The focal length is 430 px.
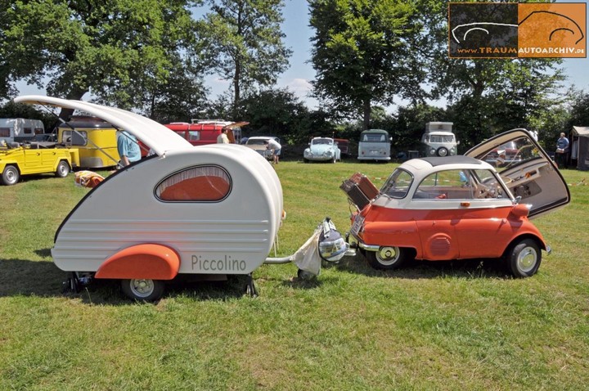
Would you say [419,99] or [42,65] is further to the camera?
[419,99]

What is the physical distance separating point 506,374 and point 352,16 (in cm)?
2981

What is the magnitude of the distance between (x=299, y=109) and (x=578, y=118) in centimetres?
1910

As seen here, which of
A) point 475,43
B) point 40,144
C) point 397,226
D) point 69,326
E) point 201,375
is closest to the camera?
point 201,375

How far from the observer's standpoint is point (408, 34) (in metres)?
30.7

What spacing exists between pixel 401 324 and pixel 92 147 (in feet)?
53.1

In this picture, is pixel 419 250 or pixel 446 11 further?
pixel 446 11

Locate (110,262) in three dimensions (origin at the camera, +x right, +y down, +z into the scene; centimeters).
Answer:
(-204, 75, 474)

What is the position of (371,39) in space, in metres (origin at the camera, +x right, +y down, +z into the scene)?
(5.28, -10.64, 29.16)

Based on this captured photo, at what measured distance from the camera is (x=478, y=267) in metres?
6.16

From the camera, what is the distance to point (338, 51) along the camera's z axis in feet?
96.8

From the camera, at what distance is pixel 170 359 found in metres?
3.78

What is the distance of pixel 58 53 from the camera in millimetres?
24234

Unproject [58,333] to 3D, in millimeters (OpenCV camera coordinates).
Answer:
(-2323, 1357, 4203)

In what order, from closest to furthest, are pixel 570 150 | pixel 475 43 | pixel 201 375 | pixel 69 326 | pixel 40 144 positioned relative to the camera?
1. pixel 201 375
2. pixel 69 326
3. pixel 40 144
4. pixel 570 150
5. pixel 475 43

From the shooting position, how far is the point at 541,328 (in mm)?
4391

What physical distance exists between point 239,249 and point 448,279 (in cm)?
291

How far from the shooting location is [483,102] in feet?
94.4

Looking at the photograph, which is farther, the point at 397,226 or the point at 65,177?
the point at 65,177

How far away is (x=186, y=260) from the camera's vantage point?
4879mm

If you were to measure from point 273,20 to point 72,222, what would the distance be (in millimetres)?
33525

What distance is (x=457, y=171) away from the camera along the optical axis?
19.6ft

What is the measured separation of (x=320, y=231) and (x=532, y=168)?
371cm
